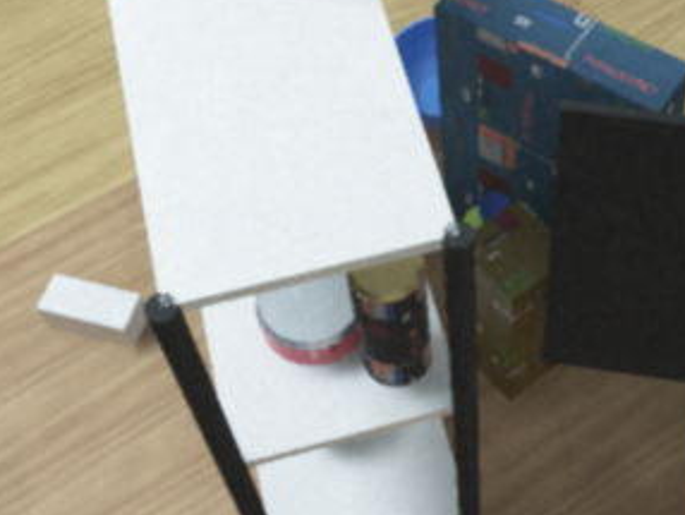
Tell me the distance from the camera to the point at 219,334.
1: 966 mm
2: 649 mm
1: 966 mm
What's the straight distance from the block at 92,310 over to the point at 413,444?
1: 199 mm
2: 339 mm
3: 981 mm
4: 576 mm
2: 339 mm
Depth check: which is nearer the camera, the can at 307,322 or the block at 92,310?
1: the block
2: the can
2: the can
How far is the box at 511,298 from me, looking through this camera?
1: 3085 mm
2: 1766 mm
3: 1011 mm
3: 1011 mm
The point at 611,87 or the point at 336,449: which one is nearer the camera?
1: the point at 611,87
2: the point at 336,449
1: the point at 611,87
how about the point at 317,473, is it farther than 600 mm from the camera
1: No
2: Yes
2: Yes
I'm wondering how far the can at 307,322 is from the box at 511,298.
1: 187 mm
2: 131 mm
1: 187 mm
